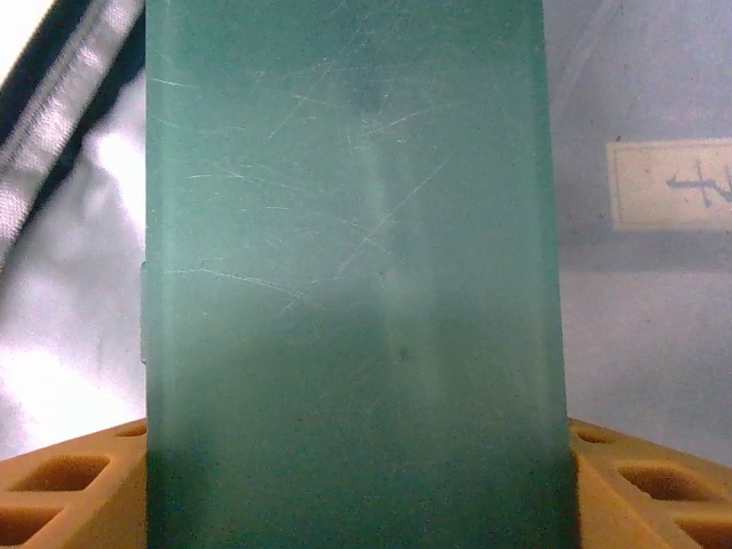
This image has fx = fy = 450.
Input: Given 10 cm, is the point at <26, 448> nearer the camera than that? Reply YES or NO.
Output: NO
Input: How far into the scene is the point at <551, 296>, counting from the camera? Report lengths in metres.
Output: 0.073 m
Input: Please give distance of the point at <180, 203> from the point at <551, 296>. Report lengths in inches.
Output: 2.5 in
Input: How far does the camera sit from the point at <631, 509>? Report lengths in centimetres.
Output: 5.9 cm
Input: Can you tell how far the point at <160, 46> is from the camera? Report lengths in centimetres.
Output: 7.5 cm
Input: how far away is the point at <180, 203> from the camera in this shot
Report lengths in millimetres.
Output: 73 mm
